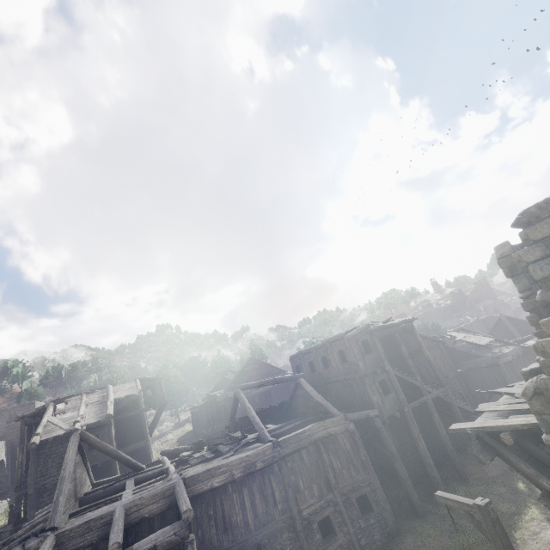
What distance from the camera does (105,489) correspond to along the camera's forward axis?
1451cm

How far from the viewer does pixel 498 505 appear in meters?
14.4

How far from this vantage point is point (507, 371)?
79.2ft

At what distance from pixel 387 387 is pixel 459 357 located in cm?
1397

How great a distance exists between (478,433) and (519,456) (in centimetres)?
112

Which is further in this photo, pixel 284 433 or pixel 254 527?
pixel 284 433

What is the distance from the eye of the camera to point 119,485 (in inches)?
581

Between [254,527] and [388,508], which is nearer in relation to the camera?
[254,527]

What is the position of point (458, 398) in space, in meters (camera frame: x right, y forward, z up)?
(15.77, 23.64, -10.60)

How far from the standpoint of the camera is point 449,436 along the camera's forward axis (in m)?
21.4

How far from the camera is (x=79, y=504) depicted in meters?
13.9

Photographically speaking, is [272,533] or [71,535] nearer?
[71,535]

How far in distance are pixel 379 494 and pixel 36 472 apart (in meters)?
23.2

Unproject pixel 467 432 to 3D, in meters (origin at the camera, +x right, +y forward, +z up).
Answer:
(5.74, 8.19, -4.70)

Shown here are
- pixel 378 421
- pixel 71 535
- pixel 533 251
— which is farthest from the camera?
pixel 378 421

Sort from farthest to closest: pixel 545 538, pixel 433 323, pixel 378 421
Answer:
pixel 433 323
pixel 378 421
pixel 545 538

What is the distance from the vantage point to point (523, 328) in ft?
112

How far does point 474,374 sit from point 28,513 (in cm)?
3715

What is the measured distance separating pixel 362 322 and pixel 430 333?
15740 mm

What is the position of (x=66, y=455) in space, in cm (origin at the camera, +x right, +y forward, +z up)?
(-1028, 1357, -888)

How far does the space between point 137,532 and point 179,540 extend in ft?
8.82

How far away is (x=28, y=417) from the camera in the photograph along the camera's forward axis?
2594 cm

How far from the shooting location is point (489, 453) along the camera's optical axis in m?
7.70
